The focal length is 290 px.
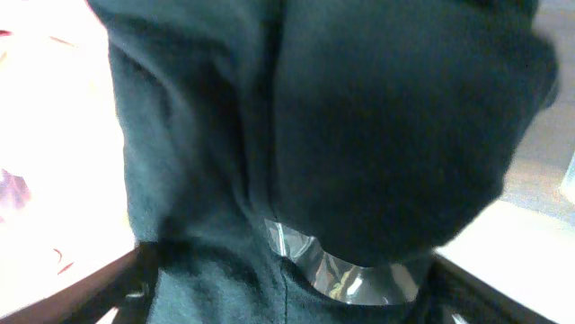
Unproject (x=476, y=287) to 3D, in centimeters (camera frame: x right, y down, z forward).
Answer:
(4.4, 2.9, 6.6)

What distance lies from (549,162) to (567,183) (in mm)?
11

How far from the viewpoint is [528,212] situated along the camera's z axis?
0.407ft

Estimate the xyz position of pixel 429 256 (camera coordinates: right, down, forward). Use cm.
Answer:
(4.3, 2.8, 8.6)

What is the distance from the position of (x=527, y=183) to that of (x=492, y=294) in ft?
0.275

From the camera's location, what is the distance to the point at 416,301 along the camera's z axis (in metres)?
0.091

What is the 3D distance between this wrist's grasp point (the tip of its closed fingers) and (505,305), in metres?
0.058

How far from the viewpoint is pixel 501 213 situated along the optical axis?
0.418 ft

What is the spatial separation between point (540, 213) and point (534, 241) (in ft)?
0.042

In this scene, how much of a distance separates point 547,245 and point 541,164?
3.6 centimetres

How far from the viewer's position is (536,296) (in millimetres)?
130

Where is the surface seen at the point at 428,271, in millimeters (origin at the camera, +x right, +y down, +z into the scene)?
(42, 32, 84)

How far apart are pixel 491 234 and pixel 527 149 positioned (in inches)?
1.57

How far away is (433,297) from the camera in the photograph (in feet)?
0.271

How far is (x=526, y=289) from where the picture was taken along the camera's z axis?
13.0cm

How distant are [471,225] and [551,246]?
0.103 feet

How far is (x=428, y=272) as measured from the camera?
84 millimetres

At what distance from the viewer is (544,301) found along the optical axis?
12.9 centimetres

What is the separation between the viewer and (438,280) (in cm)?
7.9
